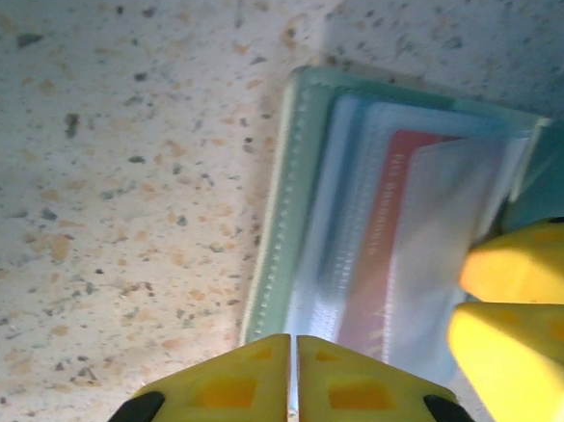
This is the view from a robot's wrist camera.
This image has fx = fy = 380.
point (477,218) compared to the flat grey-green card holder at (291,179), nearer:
The flat grey-green card holder at (291,179).
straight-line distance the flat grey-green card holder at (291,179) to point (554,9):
4.2 inches.
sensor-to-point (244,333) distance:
4.2 inches.
